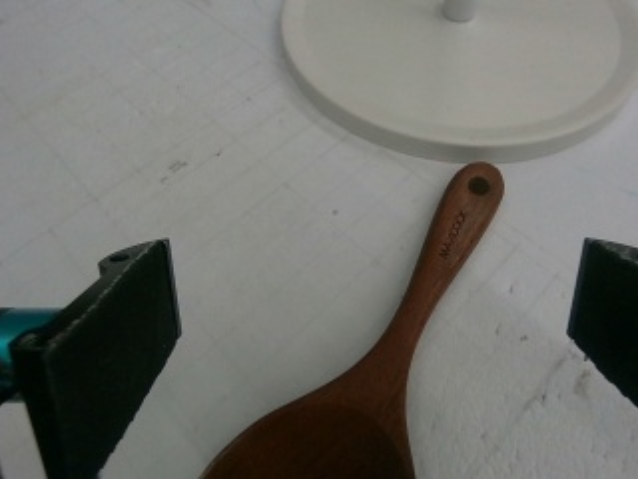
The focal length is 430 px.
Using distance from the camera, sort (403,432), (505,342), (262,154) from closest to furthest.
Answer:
(403,432) < (505,342) < (262,154)

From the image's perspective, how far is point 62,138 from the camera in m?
0.23

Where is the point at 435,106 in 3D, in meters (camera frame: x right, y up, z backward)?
(0.058, 0.066, -0.214)

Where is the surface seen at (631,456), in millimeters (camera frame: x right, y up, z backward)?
(105, -73, -143)

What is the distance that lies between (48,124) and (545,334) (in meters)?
0.26

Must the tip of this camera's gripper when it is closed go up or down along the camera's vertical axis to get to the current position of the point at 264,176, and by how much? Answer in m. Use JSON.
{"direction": "up", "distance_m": 0.036}

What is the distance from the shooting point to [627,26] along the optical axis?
0.24 metres

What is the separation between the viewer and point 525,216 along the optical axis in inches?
7.60

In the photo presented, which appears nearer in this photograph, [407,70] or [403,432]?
[403,432]

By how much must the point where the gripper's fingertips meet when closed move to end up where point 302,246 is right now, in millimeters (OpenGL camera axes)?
(-18, 3, -76)

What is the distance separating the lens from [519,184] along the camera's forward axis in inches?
7.95

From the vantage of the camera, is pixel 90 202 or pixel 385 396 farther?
pixel 90 202

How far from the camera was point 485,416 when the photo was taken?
152 millimetres

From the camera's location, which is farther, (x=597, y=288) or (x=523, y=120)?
(x=523, y=120)

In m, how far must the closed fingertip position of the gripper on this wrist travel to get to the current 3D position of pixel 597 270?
0.05

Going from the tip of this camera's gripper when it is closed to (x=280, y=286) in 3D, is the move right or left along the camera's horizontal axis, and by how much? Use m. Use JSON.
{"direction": "left", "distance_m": 0.027}

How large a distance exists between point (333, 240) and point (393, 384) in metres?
0.07

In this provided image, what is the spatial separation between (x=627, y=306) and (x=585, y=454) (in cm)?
9.6

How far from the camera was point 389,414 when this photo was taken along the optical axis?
0.460 ft

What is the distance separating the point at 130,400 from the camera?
0.07 meters

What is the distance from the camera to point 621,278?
79 mm

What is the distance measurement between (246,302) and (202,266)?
26 millimetres

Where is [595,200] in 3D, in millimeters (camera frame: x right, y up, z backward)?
(127, 18, -196)

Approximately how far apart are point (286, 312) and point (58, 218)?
117 mm

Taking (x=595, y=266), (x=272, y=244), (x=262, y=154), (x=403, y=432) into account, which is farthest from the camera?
(x=262, y=154)

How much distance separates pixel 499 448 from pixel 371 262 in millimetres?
82

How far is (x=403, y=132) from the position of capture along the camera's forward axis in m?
0.21
